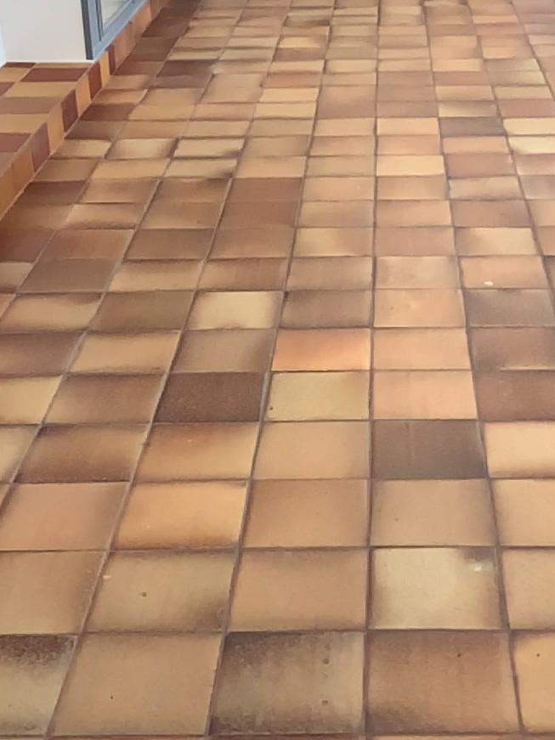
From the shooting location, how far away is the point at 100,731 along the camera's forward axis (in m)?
2.19

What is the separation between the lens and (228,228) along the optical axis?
4200 millimetres

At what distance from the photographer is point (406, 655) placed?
2319 millimetres

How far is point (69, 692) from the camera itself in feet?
7.46

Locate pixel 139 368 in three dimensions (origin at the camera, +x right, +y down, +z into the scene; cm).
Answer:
(-34, -1, 334)

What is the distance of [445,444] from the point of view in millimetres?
2946

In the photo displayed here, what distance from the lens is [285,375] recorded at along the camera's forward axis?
328 centimetres

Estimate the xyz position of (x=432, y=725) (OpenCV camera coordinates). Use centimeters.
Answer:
(25, 56, 216)

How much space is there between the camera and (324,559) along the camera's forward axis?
2586mm

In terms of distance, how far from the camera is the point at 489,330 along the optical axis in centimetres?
346

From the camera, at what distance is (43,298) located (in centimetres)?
375
